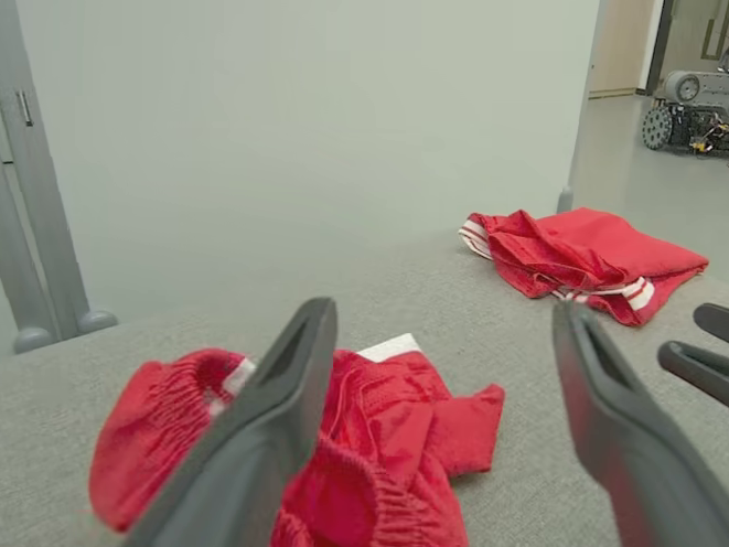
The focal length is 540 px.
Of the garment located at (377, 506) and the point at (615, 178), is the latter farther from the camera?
Yes.

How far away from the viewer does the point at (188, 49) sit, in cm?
Approximately 66.8 cm.

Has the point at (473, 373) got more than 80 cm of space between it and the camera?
No.

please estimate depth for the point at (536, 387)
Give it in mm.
Approximately 346 mm.

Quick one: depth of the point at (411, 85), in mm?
Approximately 866 mm.

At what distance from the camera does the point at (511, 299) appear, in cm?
Approximately 45.6 cm.

